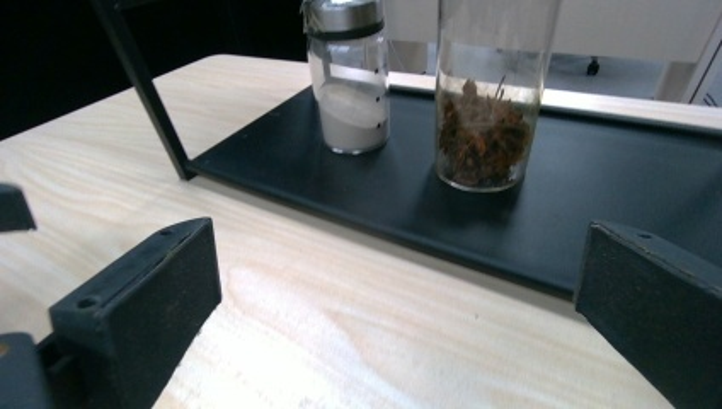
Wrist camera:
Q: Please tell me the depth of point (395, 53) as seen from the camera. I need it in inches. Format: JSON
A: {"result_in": 69.9}
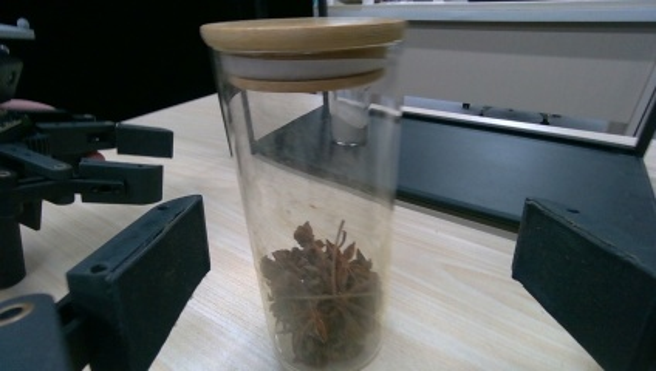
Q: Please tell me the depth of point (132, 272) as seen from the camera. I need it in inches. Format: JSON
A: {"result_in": 2.4}
